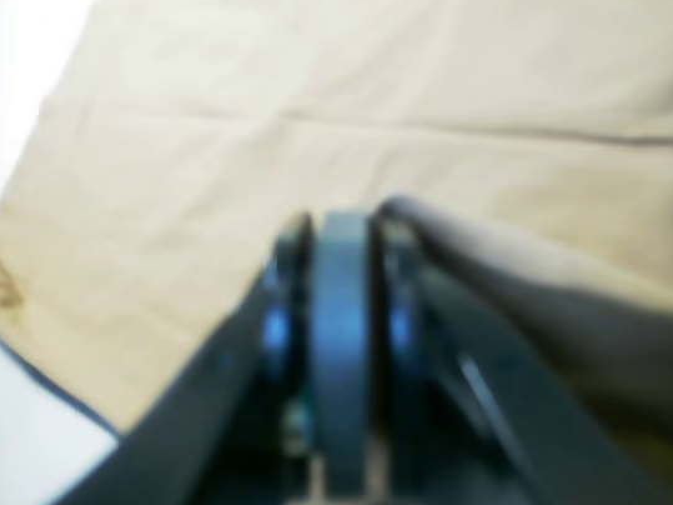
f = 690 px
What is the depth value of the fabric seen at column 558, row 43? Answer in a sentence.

That's 26.3 centimetres.

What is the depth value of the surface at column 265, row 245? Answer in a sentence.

That's 32.3 centimetres.

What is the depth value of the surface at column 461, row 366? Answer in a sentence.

That's 8.3 centimetres.

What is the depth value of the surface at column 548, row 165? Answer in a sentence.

That's 24.6 centimetres.

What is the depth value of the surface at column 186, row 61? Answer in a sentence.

That's 43.7 centimetres.

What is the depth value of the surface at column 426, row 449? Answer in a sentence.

That's 9.3 centimetres.

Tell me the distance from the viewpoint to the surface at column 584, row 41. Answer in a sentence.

I'd estimate 25.6 centimetres.

